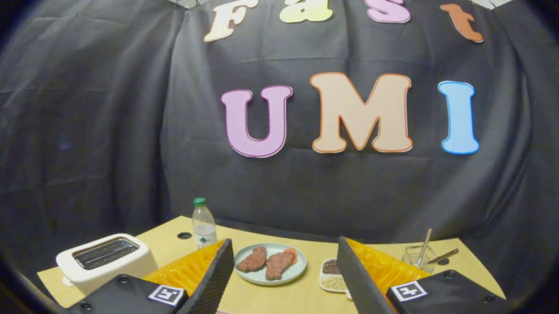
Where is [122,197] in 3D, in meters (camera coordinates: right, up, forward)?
(-0.680, -0.198, 0.705)

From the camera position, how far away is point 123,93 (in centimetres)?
69.4

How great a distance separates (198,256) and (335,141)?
0.670 metres

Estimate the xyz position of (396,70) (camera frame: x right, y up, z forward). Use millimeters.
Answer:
(430, 372, 631)

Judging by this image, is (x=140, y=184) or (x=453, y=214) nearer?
(x=453, y=214)

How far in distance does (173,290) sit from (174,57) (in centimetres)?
118.6

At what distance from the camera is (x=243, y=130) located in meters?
0.824

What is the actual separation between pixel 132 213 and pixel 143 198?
0.336ft

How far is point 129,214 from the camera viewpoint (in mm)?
724

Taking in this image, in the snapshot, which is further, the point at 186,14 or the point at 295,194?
the point at 186,14

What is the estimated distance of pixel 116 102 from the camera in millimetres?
664

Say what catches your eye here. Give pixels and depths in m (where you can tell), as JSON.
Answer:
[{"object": "wire holder", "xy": [421, 254]}, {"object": "white toaster", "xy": [107, 260]}, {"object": "pale green plate", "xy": [292, 270], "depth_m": 0.488}, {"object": "wooden table", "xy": [302, 311], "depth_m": 0.327}, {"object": "water bottle", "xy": [203, 223]}]

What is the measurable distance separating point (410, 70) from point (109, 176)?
4.172ft

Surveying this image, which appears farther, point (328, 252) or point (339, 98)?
point (339, 98)

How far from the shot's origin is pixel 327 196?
2.423 ft

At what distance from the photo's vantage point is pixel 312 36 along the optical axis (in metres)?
0.722

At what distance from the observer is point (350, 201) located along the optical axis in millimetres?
712

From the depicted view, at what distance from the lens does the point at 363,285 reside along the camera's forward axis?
0.082 meters
